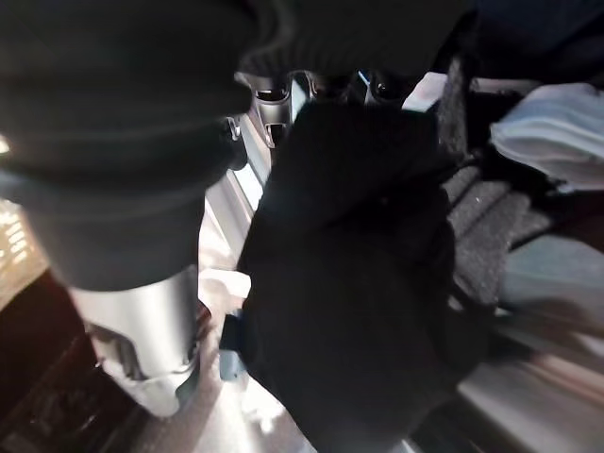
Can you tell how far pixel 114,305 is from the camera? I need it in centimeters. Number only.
7.2

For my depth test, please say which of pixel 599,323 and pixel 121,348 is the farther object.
pixel 599,323

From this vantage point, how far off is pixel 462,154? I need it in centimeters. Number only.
11.5

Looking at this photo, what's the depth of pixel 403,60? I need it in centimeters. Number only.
7.5

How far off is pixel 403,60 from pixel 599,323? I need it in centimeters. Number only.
15.9

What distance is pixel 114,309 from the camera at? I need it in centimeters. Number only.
7.3

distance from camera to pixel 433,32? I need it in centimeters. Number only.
6.8

